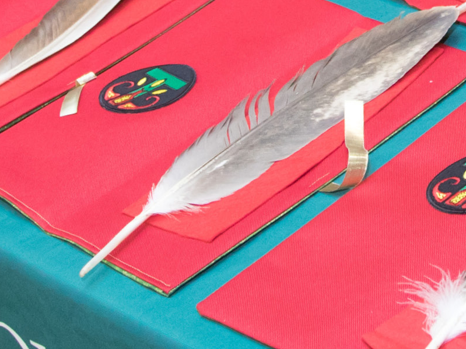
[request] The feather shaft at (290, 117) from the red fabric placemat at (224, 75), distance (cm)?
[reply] Around 8.2 cm, point to point.
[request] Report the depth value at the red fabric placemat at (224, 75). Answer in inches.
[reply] Around 47.6 in.
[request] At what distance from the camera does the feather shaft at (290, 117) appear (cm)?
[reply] The depth is 114.2 cm.
